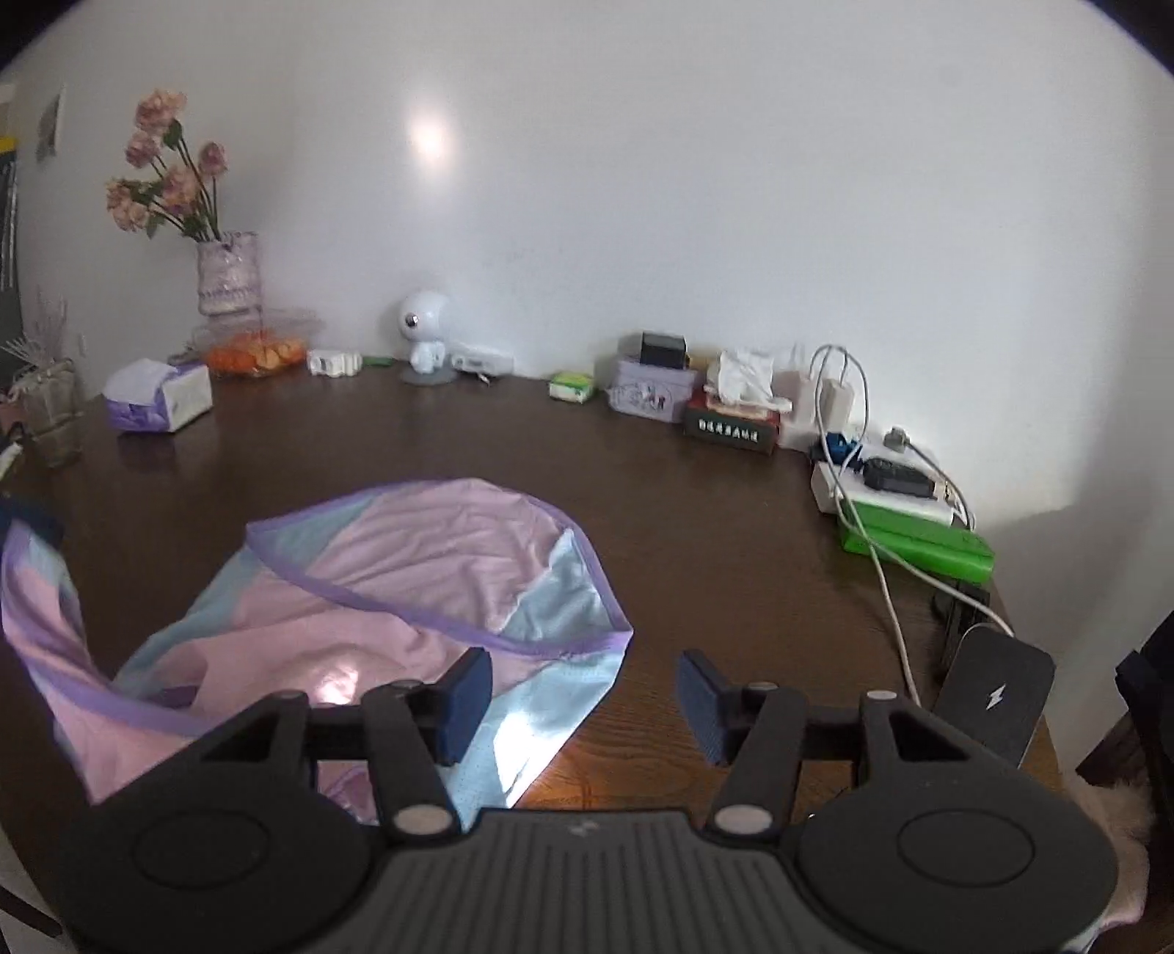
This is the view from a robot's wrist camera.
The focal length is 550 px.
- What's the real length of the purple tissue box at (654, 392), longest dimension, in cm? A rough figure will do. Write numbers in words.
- ten centimetres
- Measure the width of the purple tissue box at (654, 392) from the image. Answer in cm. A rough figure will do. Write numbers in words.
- six centimetres
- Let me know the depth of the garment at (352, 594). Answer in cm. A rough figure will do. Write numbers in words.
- thirty-four centimetres
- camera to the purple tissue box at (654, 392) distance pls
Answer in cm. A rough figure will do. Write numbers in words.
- sixty-four centimetres
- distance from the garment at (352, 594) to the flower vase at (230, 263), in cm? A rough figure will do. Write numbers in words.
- eighty-four centimetres
